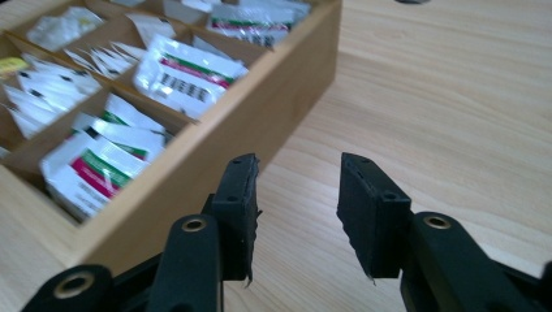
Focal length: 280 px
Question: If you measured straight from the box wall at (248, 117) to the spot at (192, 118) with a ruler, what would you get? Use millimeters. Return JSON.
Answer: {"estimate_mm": 32}

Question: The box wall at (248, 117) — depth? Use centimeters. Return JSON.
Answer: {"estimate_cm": 16.2}

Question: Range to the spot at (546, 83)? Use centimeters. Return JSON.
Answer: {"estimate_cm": 24.1}

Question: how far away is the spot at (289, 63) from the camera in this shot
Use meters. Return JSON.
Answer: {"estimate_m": 0.179}

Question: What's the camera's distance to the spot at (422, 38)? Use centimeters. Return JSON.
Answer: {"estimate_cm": 29.5}

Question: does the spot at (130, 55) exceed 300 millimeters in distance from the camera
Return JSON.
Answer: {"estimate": false}

